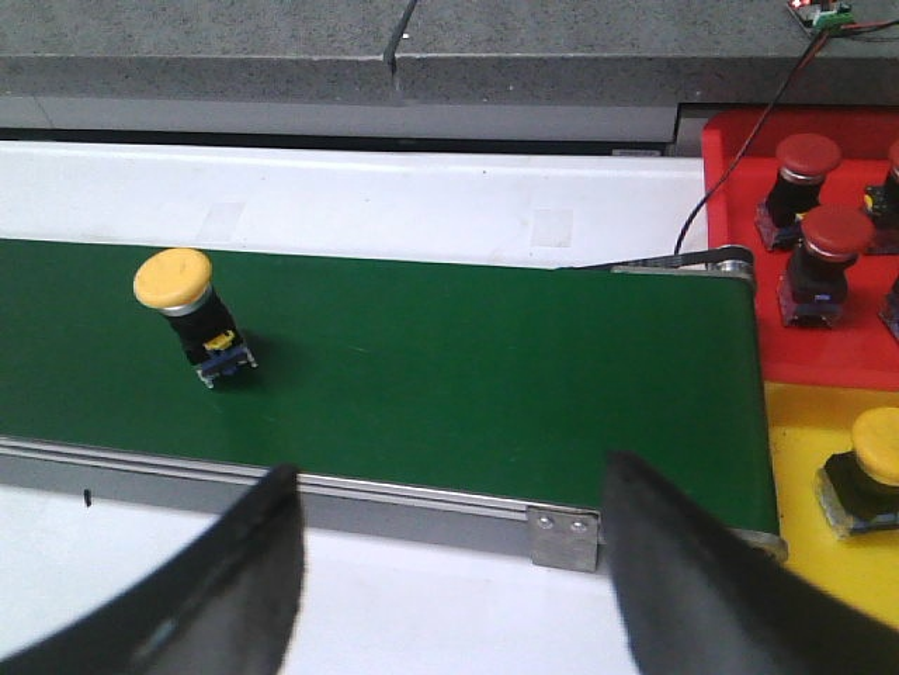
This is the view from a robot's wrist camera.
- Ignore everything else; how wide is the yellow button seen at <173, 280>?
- 0.036 metres
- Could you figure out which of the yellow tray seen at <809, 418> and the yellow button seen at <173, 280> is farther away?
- the yellow tray
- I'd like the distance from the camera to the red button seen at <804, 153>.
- 0.436 metres
